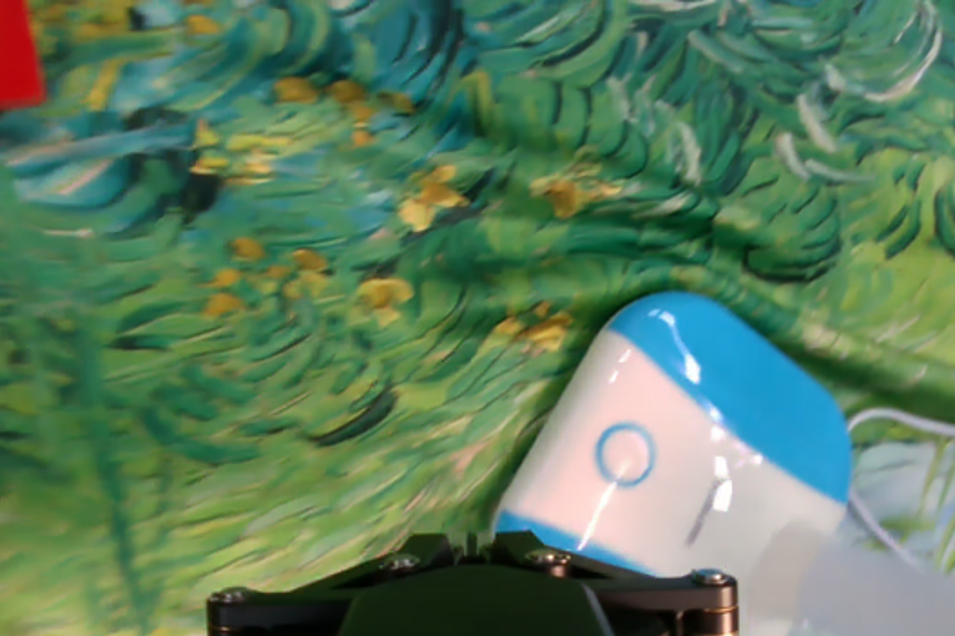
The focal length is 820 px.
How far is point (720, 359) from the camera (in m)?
0.370
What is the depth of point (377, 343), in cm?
33.5
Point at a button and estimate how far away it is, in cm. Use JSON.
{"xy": [626, 452], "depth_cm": 34.7}
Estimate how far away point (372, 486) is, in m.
0.335
